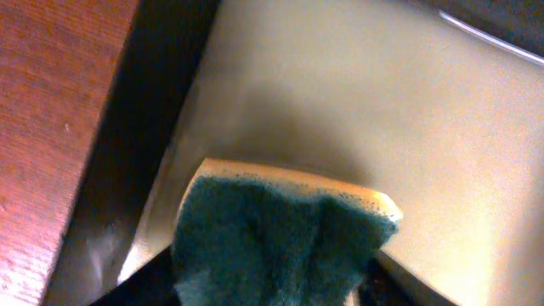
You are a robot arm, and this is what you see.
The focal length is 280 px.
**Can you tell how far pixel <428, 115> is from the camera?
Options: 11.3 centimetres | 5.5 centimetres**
11.3 centimetres

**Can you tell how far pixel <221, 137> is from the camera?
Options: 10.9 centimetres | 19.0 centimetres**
10.9 centimetres

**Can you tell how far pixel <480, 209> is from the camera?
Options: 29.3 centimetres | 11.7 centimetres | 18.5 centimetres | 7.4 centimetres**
11.7 centimetres

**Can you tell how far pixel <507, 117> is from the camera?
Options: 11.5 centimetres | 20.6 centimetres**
11.5 centimetres

